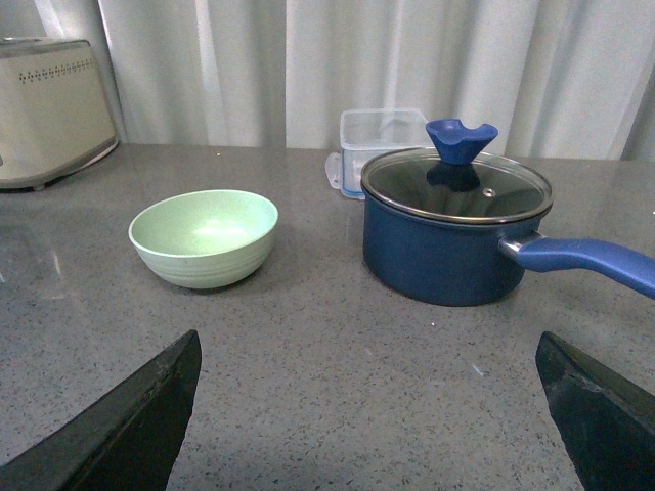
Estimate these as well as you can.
[request] What would you say the width of the green bowl is? Roughly is fine.
[reply] around 121 mm
[request] Where along the depth axis is the green bowl, counting from the camera? Roughly is fine.
[reply] around 425 mm
